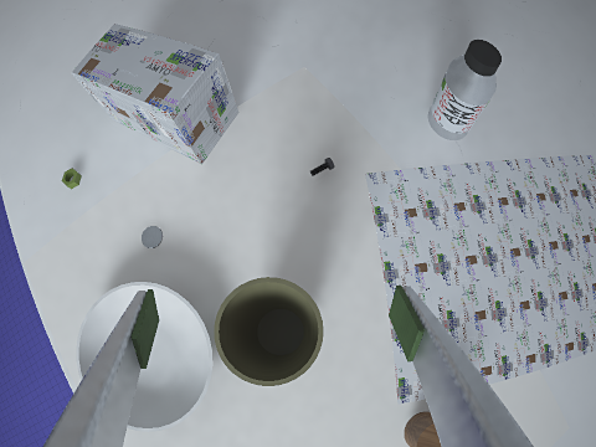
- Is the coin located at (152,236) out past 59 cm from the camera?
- no
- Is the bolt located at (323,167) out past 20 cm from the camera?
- yes
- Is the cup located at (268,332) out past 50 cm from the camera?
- no
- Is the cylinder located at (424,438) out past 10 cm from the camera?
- yes
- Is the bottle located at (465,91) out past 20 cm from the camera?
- yes
